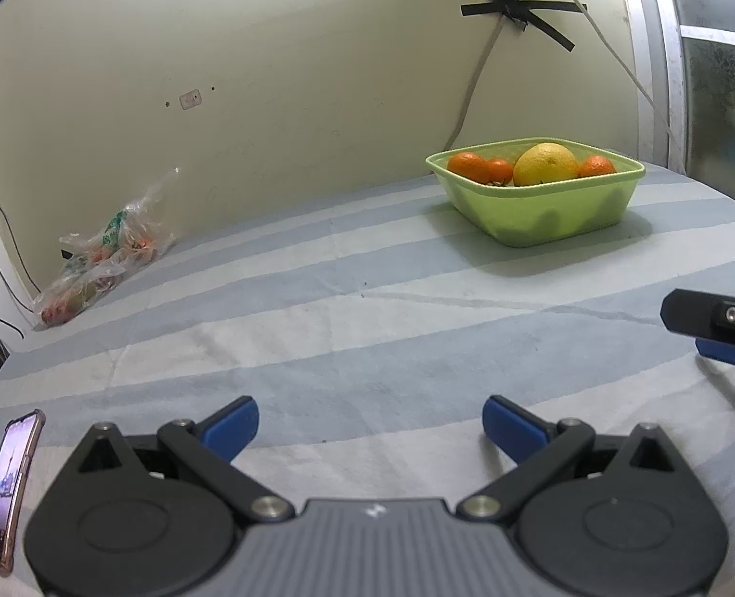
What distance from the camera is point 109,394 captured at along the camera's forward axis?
0.228 m

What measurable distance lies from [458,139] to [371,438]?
478mm

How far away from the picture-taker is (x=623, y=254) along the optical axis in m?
0.223

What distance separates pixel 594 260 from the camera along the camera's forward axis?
22.6 cm

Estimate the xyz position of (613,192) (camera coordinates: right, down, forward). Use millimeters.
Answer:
(194, -87, 227)

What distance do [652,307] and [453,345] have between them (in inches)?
5.30

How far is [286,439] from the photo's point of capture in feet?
0.550

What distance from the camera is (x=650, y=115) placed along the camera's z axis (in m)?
0.434

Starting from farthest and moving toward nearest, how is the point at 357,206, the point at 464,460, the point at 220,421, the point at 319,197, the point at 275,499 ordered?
the point at 319,197, the point at 357,206, the point at 464,460, the point at 220,421, the point at 275,499

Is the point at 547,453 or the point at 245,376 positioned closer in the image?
the point at 547,453

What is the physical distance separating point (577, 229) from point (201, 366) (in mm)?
307

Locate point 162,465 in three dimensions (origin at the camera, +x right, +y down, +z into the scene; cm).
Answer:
(-5.7, 4.5, 7.9)

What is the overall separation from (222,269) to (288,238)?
3.21 inches

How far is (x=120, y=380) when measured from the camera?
24.0 centimetres

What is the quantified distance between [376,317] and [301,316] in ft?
0.187

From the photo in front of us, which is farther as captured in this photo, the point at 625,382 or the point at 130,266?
the point at 130,266

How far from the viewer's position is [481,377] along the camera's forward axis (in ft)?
0.563

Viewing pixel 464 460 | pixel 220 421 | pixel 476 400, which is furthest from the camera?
pixel 476 400

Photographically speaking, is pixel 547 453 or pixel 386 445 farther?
pixel 386 445

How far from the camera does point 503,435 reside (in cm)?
11.6

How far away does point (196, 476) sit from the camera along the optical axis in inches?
2.61

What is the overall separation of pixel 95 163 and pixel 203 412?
535mm

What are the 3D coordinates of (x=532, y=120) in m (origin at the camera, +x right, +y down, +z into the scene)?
(0.261, -0.288, 0.482)
